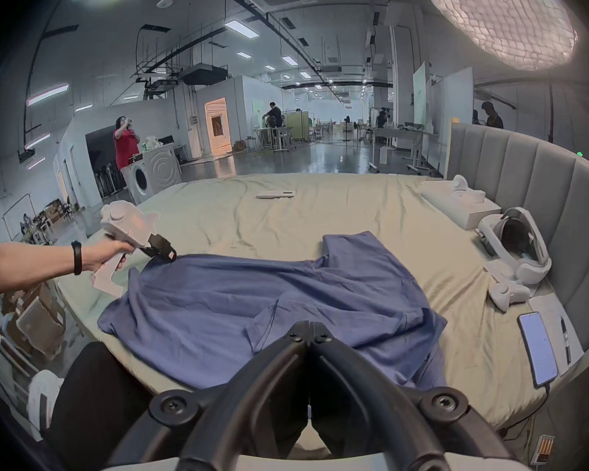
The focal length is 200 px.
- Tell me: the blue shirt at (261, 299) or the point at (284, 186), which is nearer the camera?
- I'd say the blue shirt at (261, 299).
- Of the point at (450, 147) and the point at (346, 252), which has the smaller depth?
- The nearer one is the point at (346, 252).
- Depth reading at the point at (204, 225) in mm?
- Roughly 637 mm.
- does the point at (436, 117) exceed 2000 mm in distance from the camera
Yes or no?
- yes
